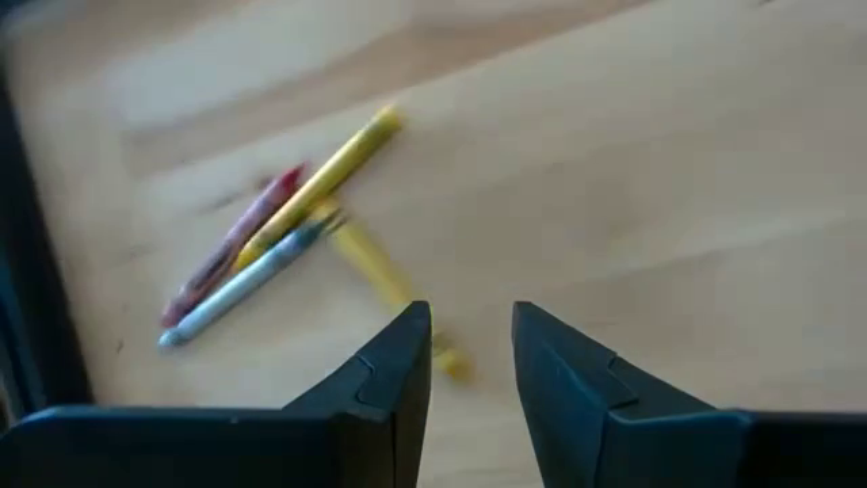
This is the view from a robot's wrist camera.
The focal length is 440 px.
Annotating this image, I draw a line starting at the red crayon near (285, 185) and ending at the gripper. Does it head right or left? Right
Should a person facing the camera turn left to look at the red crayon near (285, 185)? No
